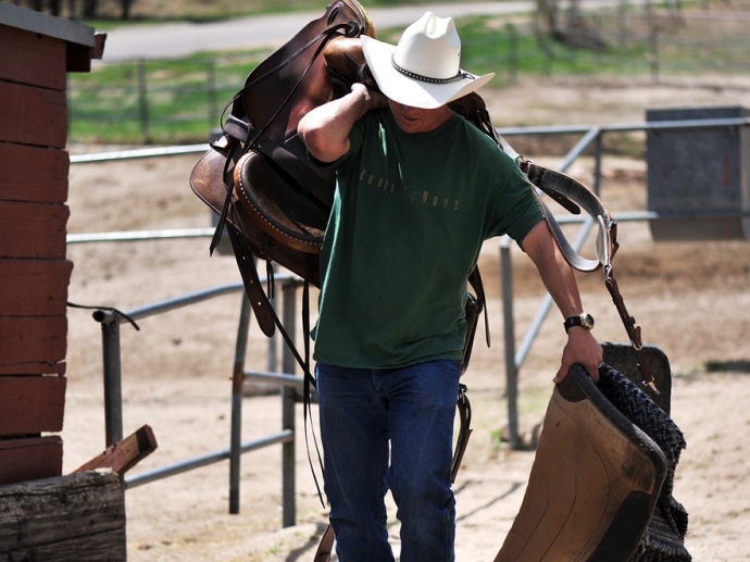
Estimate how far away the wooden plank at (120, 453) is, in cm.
845.3
